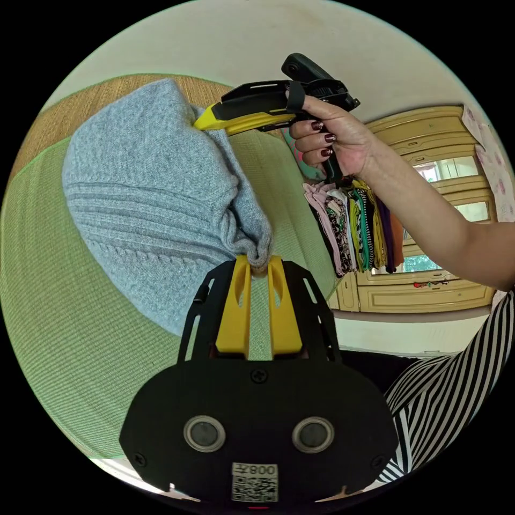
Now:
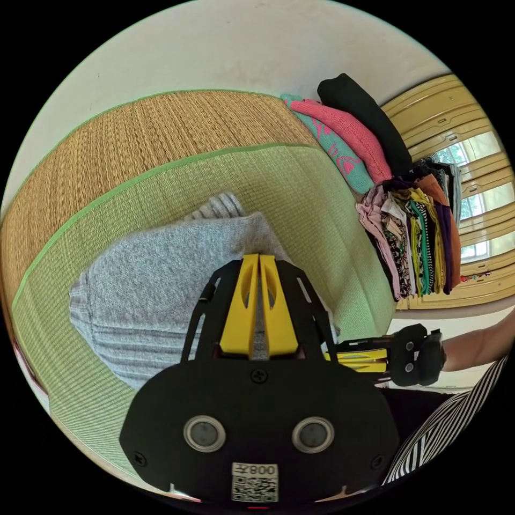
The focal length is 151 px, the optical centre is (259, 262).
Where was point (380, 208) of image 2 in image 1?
[325, 192]
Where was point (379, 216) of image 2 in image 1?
[324, 198]
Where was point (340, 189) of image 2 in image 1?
[291, 169]
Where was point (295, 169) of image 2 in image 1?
[255, 143]
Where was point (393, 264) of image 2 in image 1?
[333, 238]
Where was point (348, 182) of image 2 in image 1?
[300, 168]
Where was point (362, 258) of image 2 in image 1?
[301, 220]
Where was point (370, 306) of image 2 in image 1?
[308, 262]
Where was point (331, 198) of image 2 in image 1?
[280, 170]
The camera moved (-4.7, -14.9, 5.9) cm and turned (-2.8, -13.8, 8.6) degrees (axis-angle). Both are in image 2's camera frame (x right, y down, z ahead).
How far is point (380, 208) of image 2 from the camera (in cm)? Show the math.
Match in image 1: (325, 192)
Lens distortion: too large to triangulate
Depth ≈ 32.8 cm
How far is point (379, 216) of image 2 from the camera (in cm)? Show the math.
Match in image 1: (324, 198)
Lens distortion: too large to triangulate
Depth ≈ 32.3 cm
